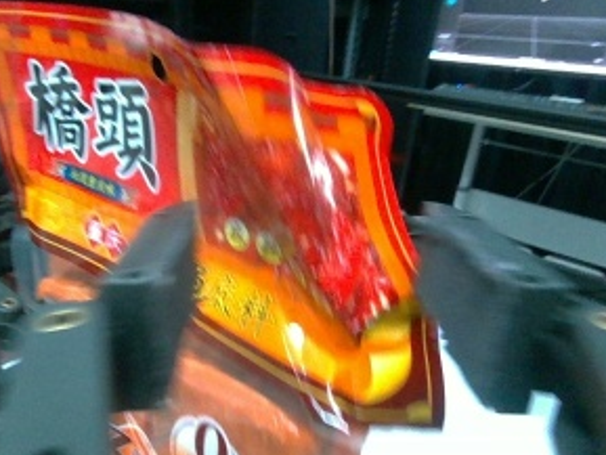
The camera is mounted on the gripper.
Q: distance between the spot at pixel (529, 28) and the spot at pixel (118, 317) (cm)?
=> Estimated: 174.7 cm.
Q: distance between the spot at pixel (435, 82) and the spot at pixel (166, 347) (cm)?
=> Estimated: 178.7 cm.
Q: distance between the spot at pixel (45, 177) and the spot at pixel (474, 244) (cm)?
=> Estimated: 15.3 cm.
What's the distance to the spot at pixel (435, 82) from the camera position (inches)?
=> The depth is 66.9 in.
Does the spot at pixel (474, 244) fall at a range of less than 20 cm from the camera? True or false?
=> true
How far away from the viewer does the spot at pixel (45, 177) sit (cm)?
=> Approximately 16.5 cm.
